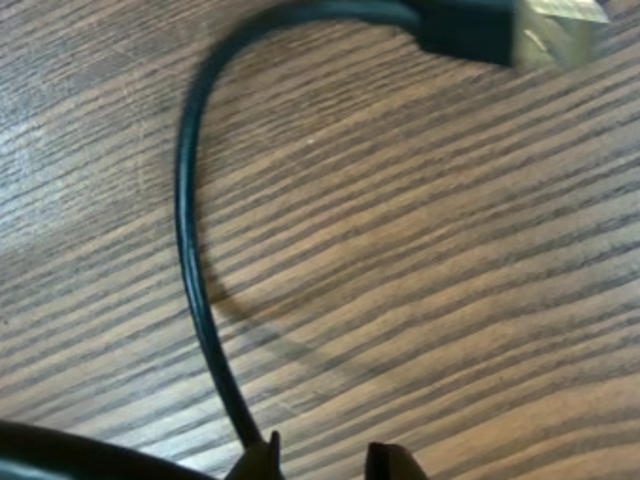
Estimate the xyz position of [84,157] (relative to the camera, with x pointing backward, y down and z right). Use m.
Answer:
(-0.163, -0.022, -0.062)

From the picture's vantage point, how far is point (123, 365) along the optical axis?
18.4 centimetres

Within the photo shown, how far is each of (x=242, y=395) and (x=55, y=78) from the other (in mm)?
103

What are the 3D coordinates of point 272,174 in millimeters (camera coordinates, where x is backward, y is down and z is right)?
(-163, -17, -12)

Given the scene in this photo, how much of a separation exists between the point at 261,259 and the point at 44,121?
0.067 meters

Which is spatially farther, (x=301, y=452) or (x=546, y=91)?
(x=301, y=452)

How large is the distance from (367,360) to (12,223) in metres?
0.107

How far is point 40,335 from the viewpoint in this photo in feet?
0.595

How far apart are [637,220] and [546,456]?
3.17 inches

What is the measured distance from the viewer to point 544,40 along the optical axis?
0.149 metres

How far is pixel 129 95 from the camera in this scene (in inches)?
6.18

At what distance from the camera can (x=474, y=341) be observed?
0.586ft

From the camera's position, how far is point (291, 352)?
18.1 cm

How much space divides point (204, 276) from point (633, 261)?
120mm

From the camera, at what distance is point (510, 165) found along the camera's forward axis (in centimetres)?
16.1

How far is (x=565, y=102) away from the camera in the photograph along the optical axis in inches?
6.09

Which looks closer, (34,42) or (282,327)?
(34,42)

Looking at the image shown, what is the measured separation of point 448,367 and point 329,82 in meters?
0.090

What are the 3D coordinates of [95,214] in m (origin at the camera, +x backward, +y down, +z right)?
(-0.168, -0.007, -0.061)

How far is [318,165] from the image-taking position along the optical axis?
0.162 metres
